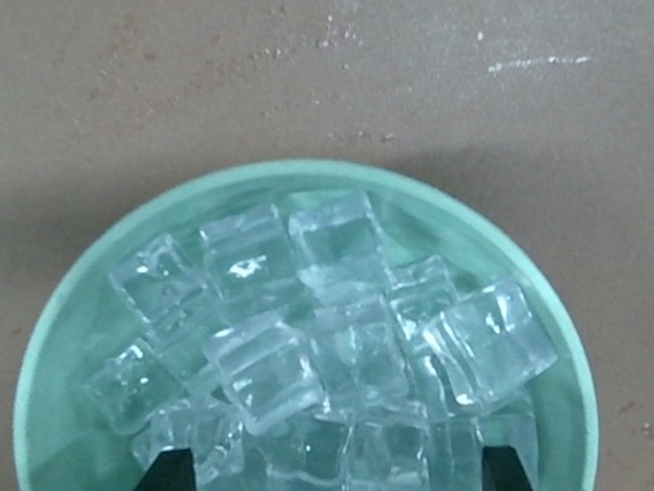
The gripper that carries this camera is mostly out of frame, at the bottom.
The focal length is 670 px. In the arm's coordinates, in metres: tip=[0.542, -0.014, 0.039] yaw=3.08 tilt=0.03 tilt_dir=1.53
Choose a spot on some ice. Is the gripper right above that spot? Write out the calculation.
Ice: at (313, 386)
Where the gripper would land: (339, 463)
Error right in the picture: about -0.006 m
Error up in the picture: about 0.021 m
Picture right, in the arm's axes = (cos(yaw), sin(yaw)) = (cos(3.08), sin(3.08)) = (-0.998, 0.062)
Picture up, in the arm's axes = (-sin(yaw), cos(yaw)) = (-0.062, -0.998)
Move = error right * picture right + error up * picture up = -0.006 * (-0.998, 0.062) + 0.021 * (-0.062, -0.998) = (0.005, -0.021) m
Goal = tip + move = (0.542, -0.014) + (0.005, -0.021) = (0.547, -0.035) m
Length of the move = sqrt(0.005^2 + (-0.021)^2) = 0.022 m
Lined up (within 0.02 m)? 0.022 >= 0.02, so no
